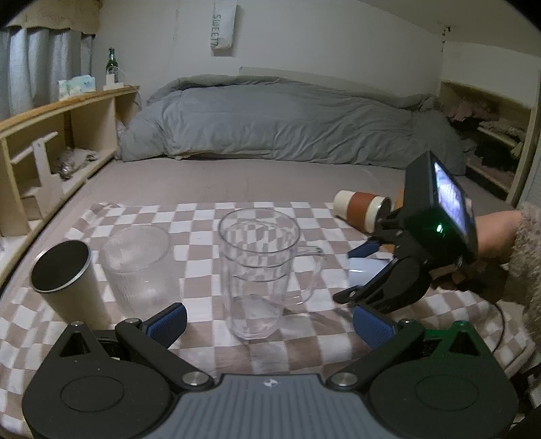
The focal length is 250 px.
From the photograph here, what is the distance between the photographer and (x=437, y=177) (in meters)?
0.15

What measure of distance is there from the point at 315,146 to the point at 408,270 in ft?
3.14

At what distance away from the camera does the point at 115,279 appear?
7.35 inches

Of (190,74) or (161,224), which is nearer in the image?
(161,224)

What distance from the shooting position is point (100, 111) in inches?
31.87

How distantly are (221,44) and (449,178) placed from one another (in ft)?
4.25

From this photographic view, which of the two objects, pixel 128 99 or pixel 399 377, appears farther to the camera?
pixel 128 99

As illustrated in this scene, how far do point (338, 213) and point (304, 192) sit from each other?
31.6 centimetres

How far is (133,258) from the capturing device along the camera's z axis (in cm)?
21.6

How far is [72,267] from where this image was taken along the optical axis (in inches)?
8.88

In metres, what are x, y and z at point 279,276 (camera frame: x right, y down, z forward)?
(0.009, 0.026, 0.224)

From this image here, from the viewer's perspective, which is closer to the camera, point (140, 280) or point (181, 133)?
point (140, 280)

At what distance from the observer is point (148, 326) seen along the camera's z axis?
10.0 centimetres

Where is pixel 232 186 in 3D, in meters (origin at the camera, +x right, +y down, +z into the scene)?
(-0.120, -0.192, 0.784)

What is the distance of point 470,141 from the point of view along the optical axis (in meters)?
1.23

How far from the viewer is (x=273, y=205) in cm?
53.0

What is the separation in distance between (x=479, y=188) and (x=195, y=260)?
156.9 centimetres

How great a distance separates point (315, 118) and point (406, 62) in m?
0.92

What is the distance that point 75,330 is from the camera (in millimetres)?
71

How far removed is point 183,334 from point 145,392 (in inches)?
9.48

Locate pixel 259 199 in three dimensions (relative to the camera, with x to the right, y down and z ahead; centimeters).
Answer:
(-3.1, -13.5, 72.1)

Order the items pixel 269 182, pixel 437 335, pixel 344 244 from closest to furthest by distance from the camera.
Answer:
pixel 437 335
pixel 344 244
pixel 269 182

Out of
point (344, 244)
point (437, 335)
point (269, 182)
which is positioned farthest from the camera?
point (269, 182)
